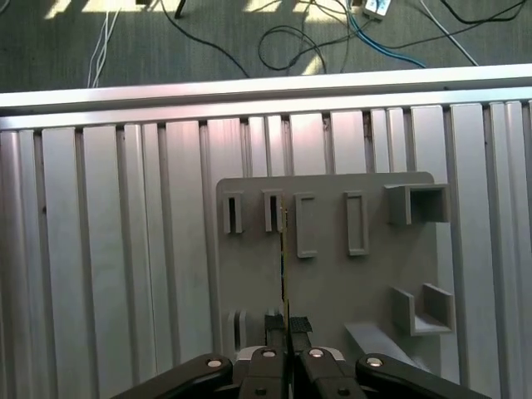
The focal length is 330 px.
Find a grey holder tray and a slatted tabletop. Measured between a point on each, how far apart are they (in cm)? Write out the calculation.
Grey holder tray: pixel (332, 283), depth ≈ 30.9 cm
Slatted tabletop: pixel (99, 248), depth ≈ 31.2 cm
Difference across the image ≈ 22.3 cm
Depth difference = 31.2 - 30.9 = 0.3 cm
Total distance = √(difference across the image² + depth difference²) = √(22.3² + 0.3²) = 22.3 cm
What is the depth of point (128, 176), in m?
0.314
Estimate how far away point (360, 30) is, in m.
1.170
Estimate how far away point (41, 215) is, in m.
0.315
